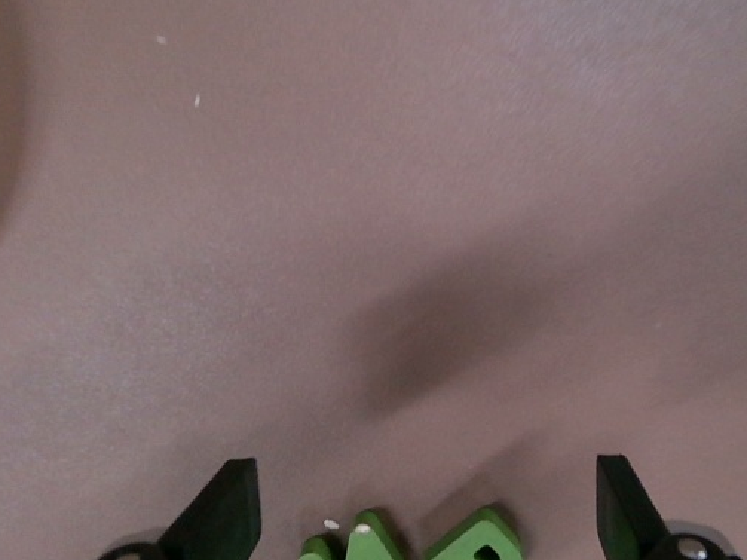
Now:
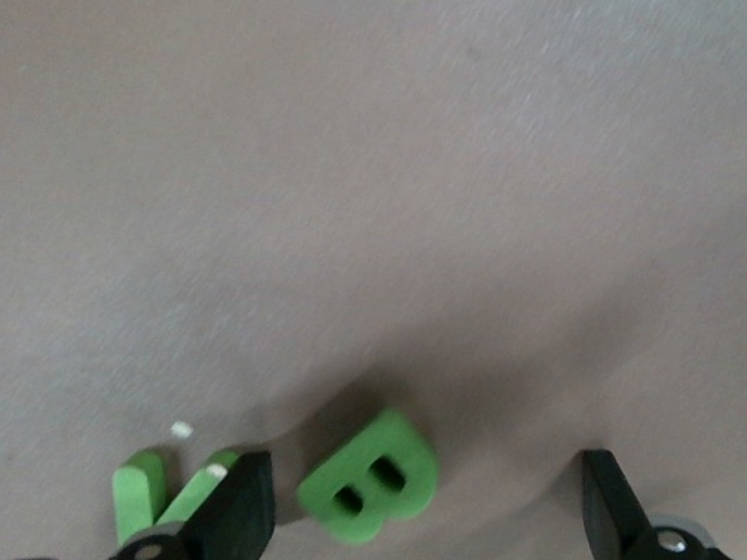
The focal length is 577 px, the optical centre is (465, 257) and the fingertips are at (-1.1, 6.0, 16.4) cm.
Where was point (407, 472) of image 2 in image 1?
[502, 556]
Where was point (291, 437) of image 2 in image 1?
[414, 529]
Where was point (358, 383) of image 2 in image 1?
[463, 491]
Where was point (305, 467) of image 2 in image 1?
[426, 553]
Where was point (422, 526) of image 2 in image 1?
out of view
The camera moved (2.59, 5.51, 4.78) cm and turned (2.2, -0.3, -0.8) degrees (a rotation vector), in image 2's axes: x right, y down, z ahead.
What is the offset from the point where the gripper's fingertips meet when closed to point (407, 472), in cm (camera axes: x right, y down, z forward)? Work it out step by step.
In image 1: (502, 556)
Lens distortion: small
With the camera's turn undone = (502, 556) rotated by (-2.2, 0.3, 0.8) degrees = (501, 585)
Shift in y = 585 - 472 = 113 px
Pixels from centre = 585 - 257 = 328 px
Depth = (focal length * move down - pixels from centre * move ahead) / shift = (577 * 5.51 - 328 * 4.78) / 113 = (3179.27 - 1567.84) / 113 = 1611.43 / 113 = 14.3 cm
Right of the camera = (x - centre x) * depth / focal length = (407 - 465) * 14.3 / 577 = -1.4 cm
Down from the camera = (y - centre y) * depth / focal length = (472 - 257) * 14.3 / 577 = 5.3 cm
From the fingertips = (right, down, depth) - fingertips = (-1.4, 5.3, 14.3) - (-1.1, 6.0, 16.4) = (-0.3, -0.7, -2.1) cm
Between the fingers? yes
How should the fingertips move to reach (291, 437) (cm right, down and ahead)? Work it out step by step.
In image 1: (414, 529)
Lens distortion: small
With the camera's turn undone = (414, 529) rotated by (-2.2, 0.3, 0.8) degrees = (412, 556)
Shift in x = 412 - 291 = 121 px
Pixels from centre = 412 - 465 = -53 px
Depth = (focal length * move right - pixels from centre * move ahead) / shift = (577 * 2.59 - (-53) * 4.78) / 121 = (1494.43 - (-253.34)) / 121 = 1747.77 / 121 = 14.4 cm
Right of the camera = (x - centre x) * depth / focal length = (291 - 465) * 14.4 / 577 = -4.3 cm
Down from the camera = (y - centre y) * depth / focal length = (437 - 257) * 14.4 / 577 = 4.5 cm
From the fingertips = (right, down, depth) - fingertips = (-4.3, 4.5, 14.4) - (-1.1, 6.0, 16.4) = (-3.2, -1.5, -2.0) cm
Between the fingers? maybe
